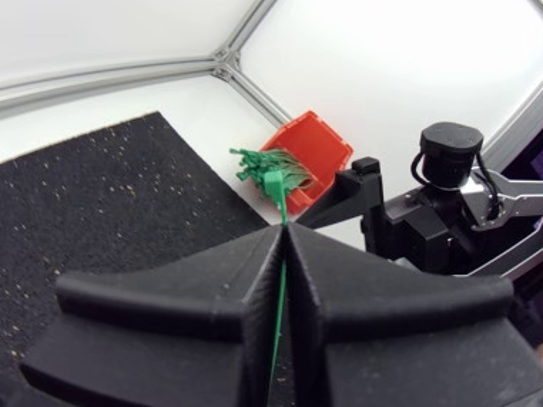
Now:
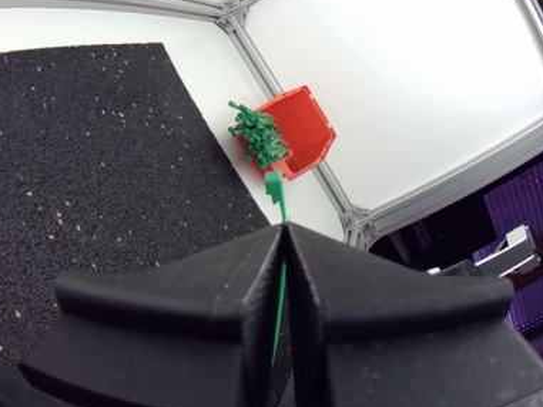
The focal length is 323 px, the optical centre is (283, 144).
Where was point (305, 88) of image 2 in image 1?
[311, 114]
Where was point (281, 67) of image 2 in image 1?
[286, 98]
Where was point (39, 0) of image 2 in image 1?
[34, 104]
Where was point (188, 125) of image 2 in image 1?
[198, 181]
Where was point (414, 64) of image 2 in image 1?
[411, 57]
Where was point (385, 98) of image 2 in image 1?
[393, 99]
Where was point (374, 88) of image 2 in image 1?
[379, 93]
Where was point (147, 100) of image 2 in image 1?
[152, 168]
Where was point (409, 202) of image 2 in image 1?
hidden
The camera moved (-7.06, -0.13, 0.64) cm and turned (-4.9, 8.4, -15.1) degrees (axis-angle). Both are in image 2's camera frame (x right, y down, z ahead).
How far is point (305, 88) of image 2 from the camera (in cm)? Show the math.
In image 1: (311, 114)
Lens distortion: small
With the camera's turn undone = (311, 114) rotated by (4.9, -8.4, 15.1) degrees = (275, 88)
Parallax in x = 275 - 305 = -30 px
Pixels from centre = 275 - 283 = -8 px
Depth = (focal length · move right - pixels from centre · move ahead) / parallax = (323 · (-7.06) - (-8) · 0.64) / (-30) = (-2280.38 - (-5.12)) / (-30) = -2275.26 / (-30) = 75.8 cm
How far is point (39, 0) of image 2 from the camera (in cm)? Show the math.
In image 1: (34, 104)
Lens distortion: too large to triangulate
Depth ≈ 30.8 cm
